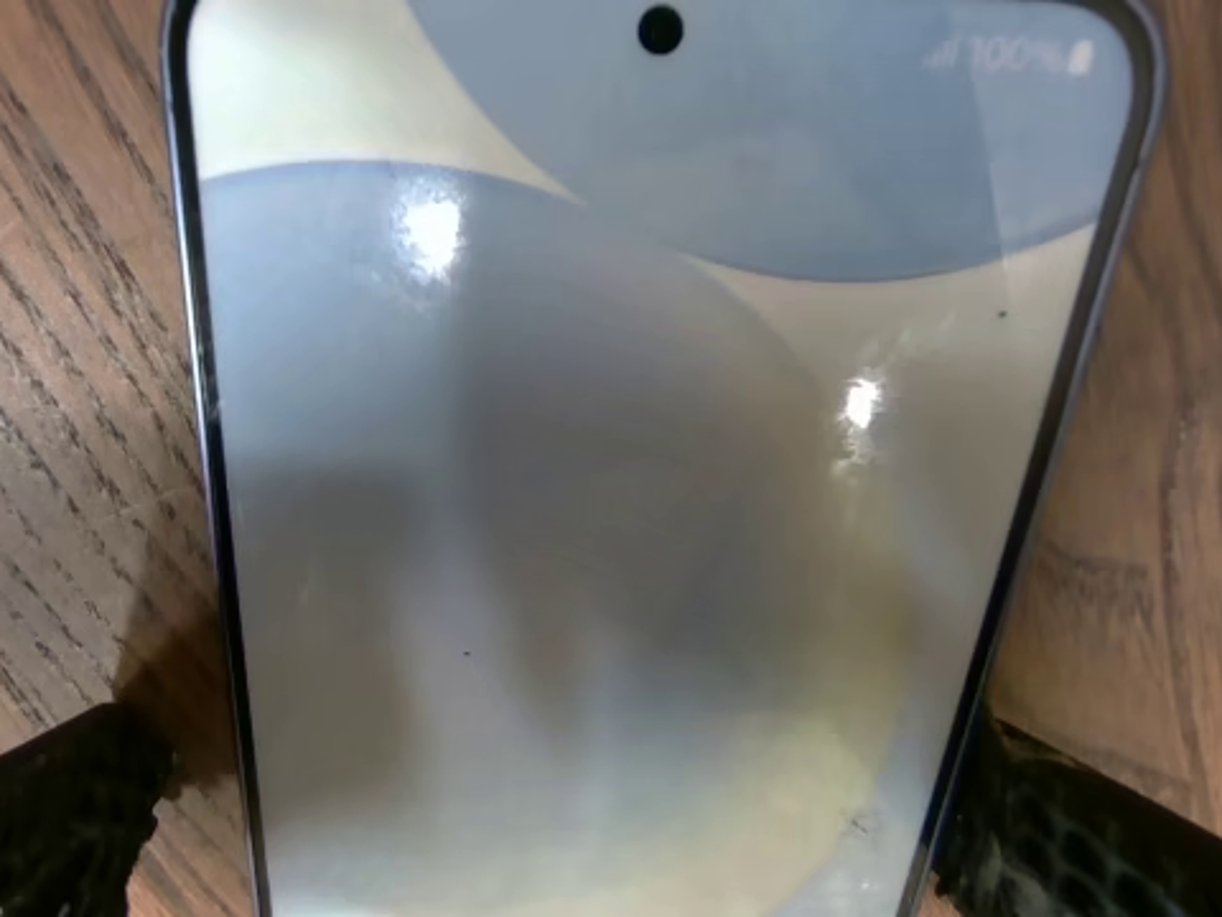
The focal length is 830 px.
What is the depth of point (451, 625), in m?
0.082
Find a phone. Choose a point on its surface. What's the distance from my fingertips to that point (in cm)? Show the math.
Where the fingertips would meet: pixel (547, 752), depth ≈ 9.5 cm
Phone: pixel (645, 266), depth ≈ 6.9 cm
Ahead = object depth − fingertip depth = 6.9 − 9.5 = -2.6 cm
Right of the fingertips ≈ 0.8 cm
Down from the fingertips ≈ -5.0 cm
Straight-line distance = √(ahead² + right² + down²) = √((-2.6)² + 0.8² + (-5.0)²) = 5.7 cm
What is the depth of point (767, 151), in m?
0.065
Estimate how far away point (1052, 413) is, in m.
0.072
